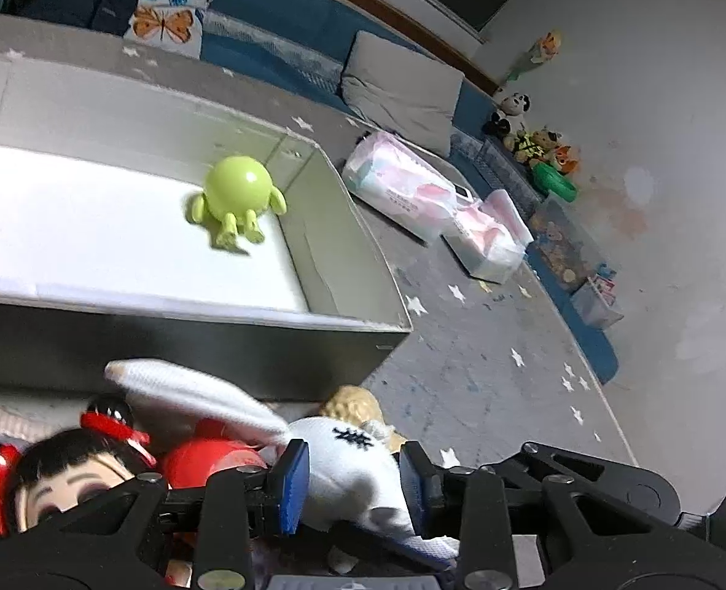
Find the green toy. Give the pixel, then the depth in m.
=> (237, 196), 0.292 m
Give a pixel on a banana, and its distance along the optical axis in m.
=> I can't answer that: there isn't a banana in the photo.
